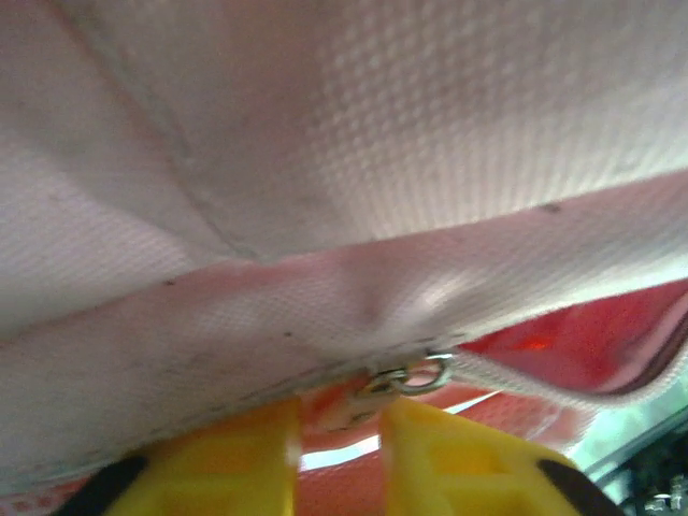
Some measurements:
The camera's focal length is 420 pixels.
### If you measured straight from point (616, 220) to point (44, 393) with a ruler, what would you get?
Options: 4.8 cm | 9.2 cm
9.2 cm

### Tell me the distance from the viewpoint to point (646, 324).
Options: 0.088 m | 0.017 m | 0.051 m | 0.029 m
0.088 m

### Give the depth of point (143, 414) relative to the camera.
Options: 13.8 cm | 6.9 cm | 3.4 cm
6.9 cm

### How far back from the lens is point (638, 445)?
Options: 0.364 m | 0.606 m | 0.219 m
0.364 m

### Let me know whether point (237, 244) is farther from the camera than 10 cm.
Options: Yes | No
No

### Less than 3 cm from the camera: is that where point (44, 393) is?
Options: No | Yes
No

